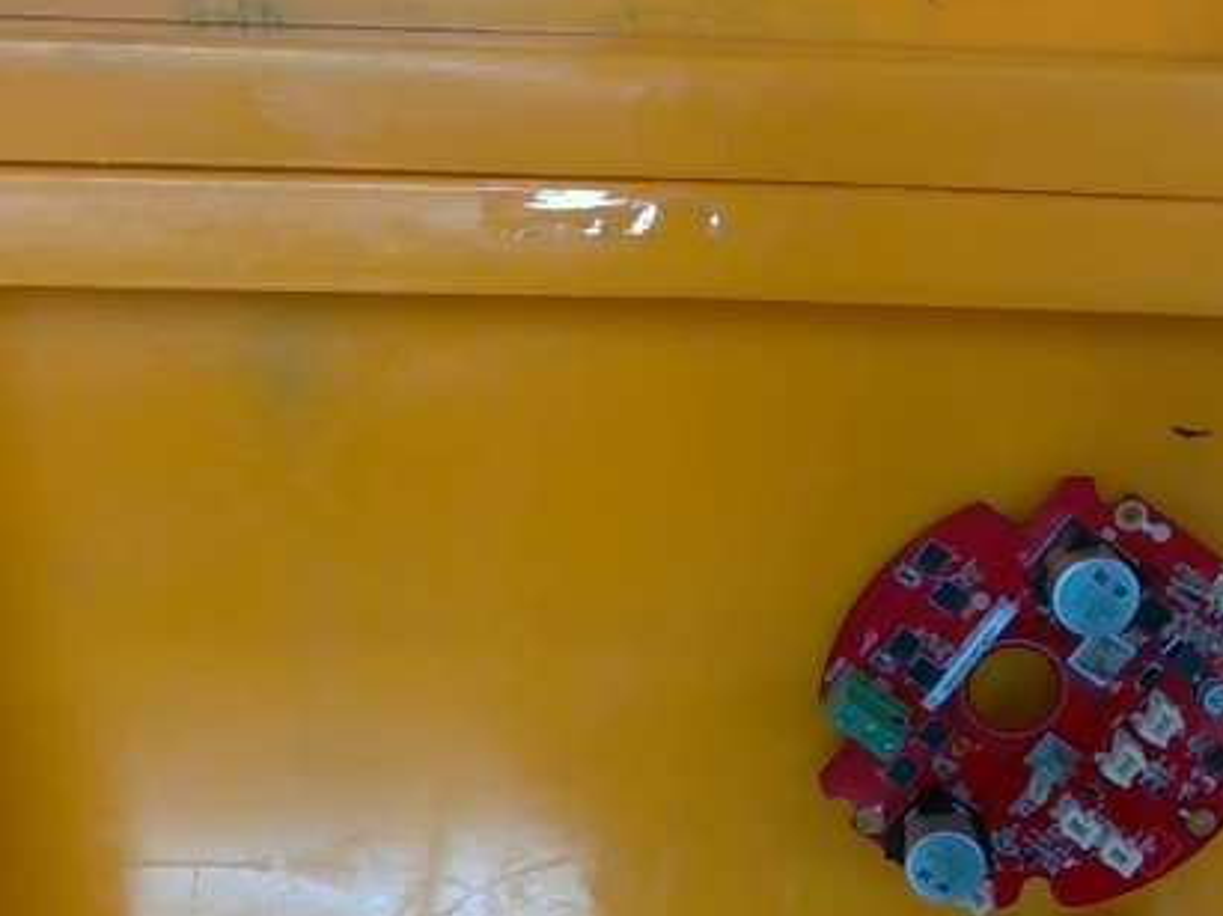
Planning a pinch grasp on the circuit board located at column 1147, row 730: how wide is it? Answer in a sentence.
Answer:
A grasp on the circuit board located at column 1147, row 730 requires a jaw opening of about 9.0 centimetres.
